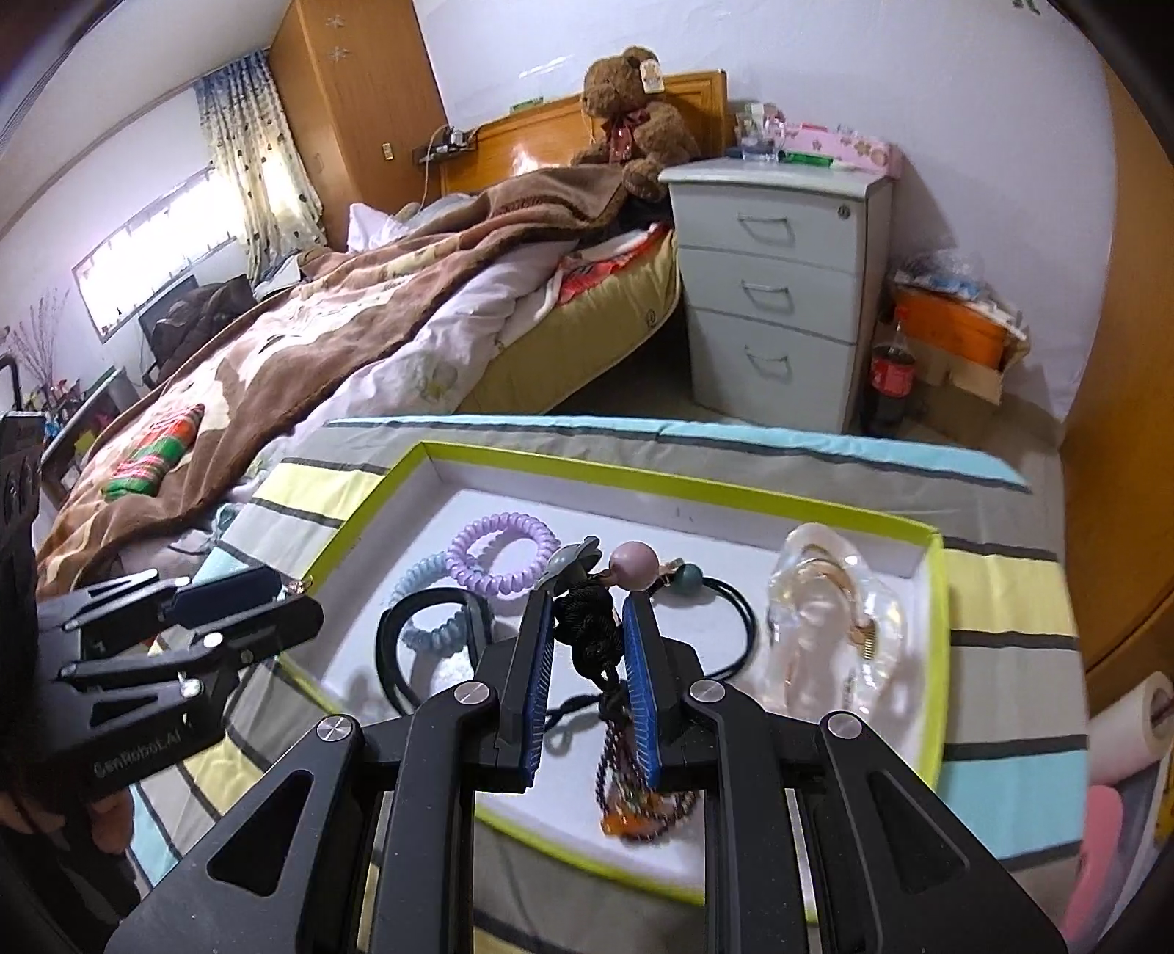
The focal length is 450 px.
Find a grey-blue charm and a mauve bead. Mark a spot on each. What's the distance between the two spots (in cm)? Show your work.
Grey-blue charm: pixel (571, 561), depth ≈ 12.3 cm
Mauve bead: pixel (634, 566), depth ≈ 12.6 cm
Offset across the image ≈ 1.8 cm
Depth offset = 12.6 - 12.3 = 0.3 cm
Straight-line distance = √(offset across the image² + depth offset²) = √(1.8² + 0.3²) = 1.8 cm
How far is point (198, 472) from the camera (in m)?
0.500
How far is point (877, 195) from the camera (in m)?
0.573
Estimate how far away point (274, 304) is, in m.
1.408
